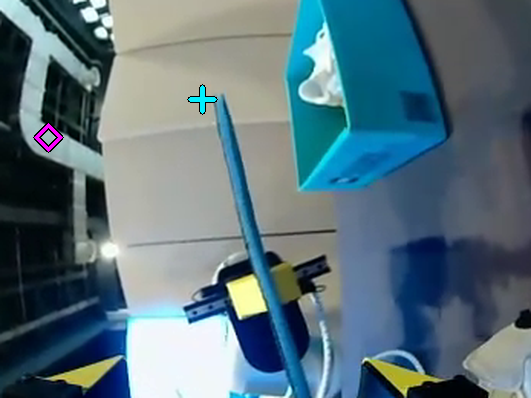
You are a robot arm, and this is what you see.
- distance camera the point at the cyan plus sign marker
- ~1.88 m
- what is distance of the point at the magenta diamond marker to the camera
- ~4.36 m
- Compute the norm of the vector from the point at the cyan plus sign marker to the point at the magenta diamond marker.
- ~4.03 m
